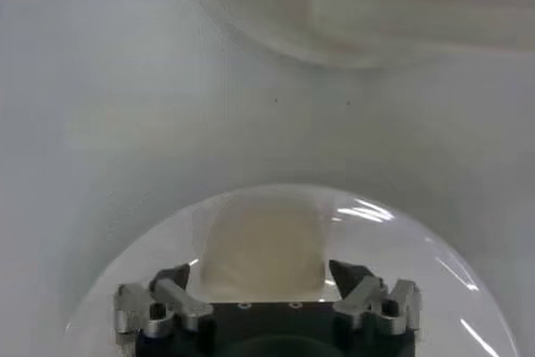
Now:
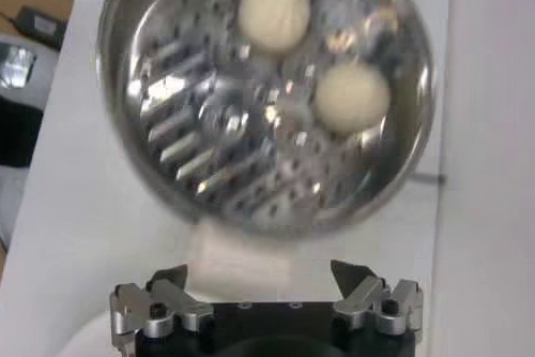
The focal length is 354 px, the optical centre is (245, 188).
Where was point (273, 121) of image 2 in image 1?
out of view
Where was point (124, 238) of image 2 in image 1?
[161, 110]
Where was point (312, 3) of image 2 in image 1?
out of view
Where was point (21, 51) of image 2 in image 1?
out of view
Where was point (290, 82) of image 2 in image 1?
out of view
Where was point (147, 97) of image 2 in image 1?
out of view
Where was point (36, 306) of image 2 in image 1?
[33, 243]
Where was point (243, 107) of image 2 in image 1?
out of view
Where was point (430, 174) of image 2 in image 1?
out of view
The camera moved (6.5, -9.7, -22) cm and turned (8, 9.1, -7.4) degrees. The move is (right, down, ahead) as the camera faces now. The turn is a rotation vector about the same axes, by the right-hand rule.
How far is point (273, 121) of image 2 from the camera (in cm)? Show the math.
Match in image 1: out of view, so can't triangulate
Depth by eye ≈ 36.7 cm
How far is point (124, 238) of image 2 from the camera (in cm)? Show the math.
Match in image 1: (161, 110)
Lens distortion: small
With the camera's turn undone = (161, 110) rotated by (-8, -9.1, 7.4) degrees = (110, 144)
Disparity in y = 144 − 238 = -94 px
Pixels from centre = 144 − 188 = -44 px
Depth = (focal length × move down − pixels from centre × move ahead) ÷ disparity = (354 × (-9.7) − (-44) × (-22)) ÷ (-94) = (-3433.8 − 968) ÷ (-94) = -4401.8 ÷ (-94) = 46.8 cm
